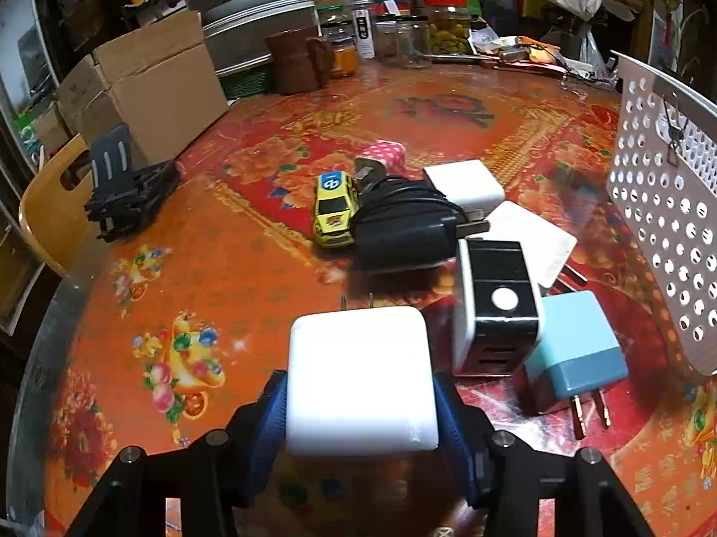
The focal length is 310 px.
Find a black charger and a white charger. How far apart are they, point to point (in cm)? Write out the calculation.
Black charger: pixel (406, 224), depth ≈ 14.8 cm
White charger: pixel (361, 395), depth ≈ 10.2 cm
Gap across the image ≈ 7.3 cm
Depth gap = 14.8 - 10.2 = 4.6 cm
Straight-line distance = √(gap across the image² + depth gap²) = √(7.3² + 4.6²) = 8.6 cm
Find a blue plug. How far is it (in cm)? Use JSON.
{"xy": [576, 356], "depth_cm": 10.5}
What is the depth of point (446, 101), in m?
0.350
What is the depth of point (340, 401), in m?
0.101
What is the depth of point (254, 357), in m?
0.168
